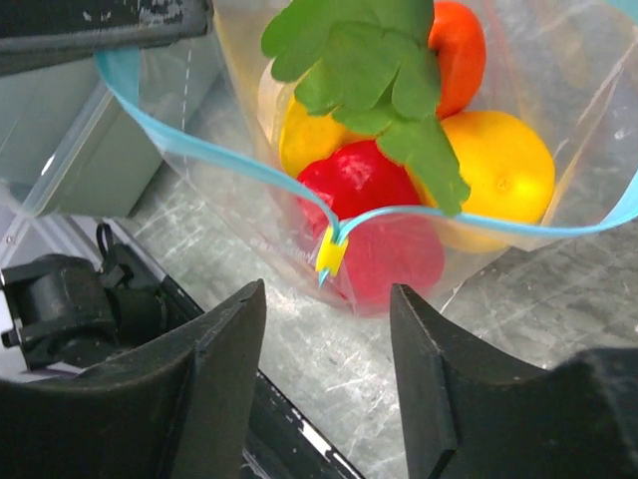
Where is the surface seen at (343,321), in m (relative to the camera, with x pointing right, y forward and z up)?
(0.022, 0.384, -0.073)

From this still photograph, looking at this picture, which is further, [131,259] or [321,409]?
[131,259]

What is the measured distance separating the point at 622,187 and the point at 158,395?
1.141 feet

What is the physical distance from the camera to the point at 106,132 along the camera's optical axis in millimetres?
422

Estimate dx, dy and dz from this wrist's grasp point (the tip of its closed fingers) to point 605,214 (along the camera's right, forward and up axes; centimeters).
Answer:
(20.8, 15.5, 3.7)

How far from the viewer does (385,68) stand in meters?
0.116

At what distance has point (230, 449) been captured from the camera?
10.6 centimetres

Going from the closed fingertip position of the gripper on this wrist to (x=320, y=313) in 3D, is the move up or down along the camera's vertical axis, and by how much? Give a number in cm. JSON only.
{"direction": "down", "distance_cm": 5.0}

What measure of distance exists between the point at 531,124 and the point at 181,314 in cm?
37.5

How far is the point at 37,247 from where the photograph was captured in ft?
1.936

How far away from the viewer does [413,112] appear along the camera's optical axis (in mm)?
118

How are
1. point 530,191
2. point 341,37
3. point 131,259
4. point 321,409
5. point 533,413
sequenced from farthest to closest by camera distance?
point 131,259, point 321,409, point 530,191, point 341,37, point 533,413

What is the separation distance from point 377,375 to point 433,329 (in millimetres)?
285

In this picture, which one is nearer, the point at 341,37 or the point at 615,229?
the point at 341,37

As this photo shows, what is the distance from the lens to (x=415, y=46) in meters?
0.116

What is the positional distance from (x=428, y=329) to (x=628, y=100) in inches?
12.73

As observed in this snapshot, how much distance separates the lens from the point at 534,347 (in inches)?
12.32

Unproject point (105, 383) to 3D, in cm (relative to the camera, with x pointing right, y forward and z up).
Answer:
(-3.0, 6.3, -2.1)

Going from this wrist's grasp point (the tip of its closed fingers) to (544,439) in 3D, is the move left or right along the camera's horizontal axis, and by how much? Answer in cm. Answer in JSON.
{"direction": "right", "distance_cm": 1.9}

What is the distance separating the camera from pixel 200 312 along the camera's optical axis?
45.5 centimetres

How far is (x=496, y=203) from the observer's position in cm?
20.4

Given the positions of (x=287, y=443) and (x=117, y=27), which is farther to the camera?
(x=287, y=443)

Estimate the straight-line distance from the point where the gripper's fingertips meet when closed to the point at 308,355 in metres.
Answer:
0.261

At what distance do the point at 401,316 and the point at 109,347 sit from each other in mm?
347

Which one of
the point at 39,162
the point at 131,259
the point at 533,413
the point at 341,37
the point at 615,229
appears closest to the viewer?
the point at 533,413

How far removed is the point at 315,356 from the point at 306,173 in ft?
0.729

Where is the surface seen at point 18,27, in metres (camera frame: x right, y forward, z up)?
(-0.078, 0.116, 0.055)
